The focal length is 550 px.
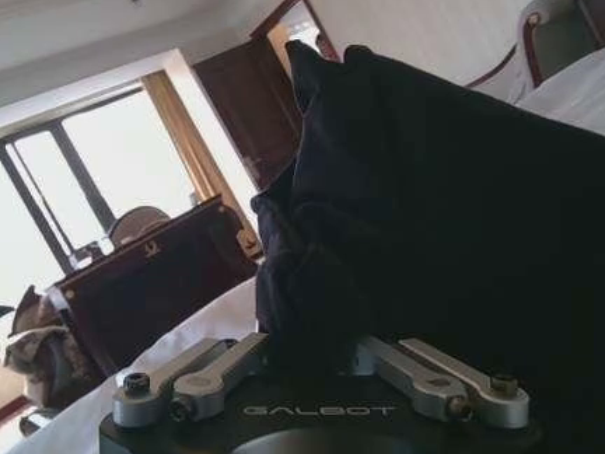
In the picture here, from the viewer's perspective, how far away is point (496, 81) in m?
3.68

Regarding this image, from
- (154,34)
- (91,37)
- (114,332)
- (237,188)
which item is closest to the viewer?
(114,332)

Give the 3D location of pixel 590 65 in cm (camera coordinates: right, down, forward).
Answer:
(72.5, -40.9, 139.7)

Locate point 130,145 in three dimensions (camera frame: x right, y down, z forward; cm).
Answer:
(-172.3, -82.3, 539.9)

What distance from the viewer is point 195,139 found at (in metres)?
5.47

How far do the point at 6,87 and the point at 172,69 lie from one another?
5.171 ft

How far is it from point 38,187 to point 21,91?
40.64 inches

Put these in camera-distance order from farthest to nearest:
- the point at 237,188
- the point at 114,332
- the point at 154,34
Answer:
the point at 237,188, the point at 154,34, the point at 114,332

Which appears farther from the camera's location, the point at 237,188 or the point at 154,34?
the point at 237,188

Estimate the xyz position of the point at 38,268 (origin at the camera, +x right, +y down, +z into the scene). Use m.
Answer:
(-2.310, 0.363, 4.696)

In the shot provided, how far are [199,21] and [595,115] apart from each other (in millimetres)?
4848

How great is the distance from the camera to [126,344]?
318.0 cm

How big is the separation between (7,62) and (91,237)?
1.69 m

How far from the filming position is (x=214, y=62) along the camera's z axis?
16.540 ft

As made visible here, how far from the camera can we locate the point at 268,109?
5202 millimetres

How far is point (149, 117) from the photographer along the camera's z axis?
18.243 feet

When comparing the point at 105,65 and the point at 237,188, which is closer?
the point at 105,65

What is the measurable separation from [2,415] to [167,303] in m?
2.18

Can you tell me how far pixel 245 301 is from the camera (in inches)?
30.48

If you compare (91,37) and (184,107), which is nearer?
(91,37)

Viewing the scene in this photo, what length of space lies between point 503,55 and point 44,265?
13.295ft

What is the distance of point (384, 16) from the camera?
4.21 m

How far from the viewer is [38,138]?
4950mm
